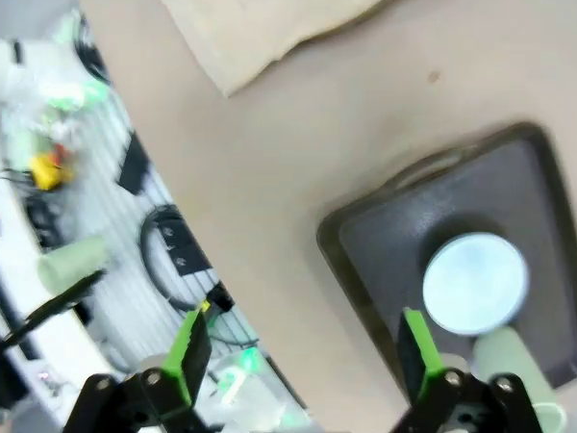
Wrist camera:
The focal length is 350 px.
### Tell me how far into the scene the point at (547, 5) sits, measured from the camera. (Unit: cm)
About 26.5 cm

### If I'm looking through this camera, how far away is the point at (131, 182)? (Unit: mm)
About 622 mm

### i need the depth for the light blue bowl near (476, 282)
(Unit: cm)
About 32.2 cm

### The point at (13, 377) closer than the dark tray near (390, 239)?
No

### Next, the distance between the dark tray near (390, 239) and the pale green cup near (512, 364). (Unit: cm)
About 20.2 cm

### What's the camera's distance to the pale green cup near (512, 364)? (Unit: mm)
About 299 mm

